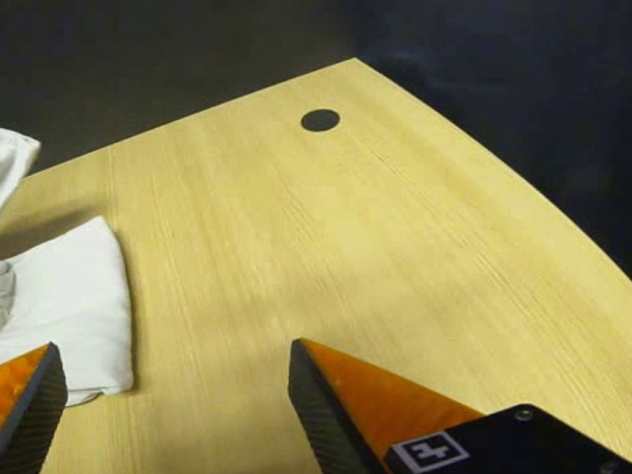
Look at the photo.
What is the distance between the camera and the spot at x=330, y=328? 373 mm
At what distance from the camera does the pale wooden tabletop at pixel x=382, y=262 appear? 408 mm
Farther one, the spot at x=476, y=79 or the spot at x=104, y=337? The spot at x=476, y=79
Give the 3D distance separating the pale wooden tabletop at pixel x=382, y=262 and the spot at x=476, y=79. 413 mm
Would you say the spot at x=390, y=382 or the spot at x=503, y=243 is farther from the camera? The spot at x=503, y=243
